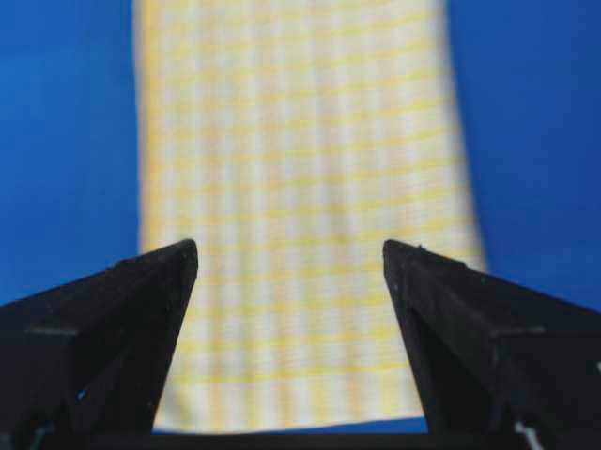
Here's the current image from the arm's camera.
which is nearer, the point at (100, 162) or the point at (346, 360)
point at (346, 360)
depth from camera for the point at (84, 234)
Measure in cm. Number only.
27.2
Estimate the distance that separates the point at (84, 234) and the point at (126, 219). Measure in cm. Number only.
2.0
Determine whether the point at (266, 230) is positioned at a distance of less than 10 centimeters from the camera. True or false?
false
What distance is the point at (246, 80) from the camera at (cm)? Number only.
28.2
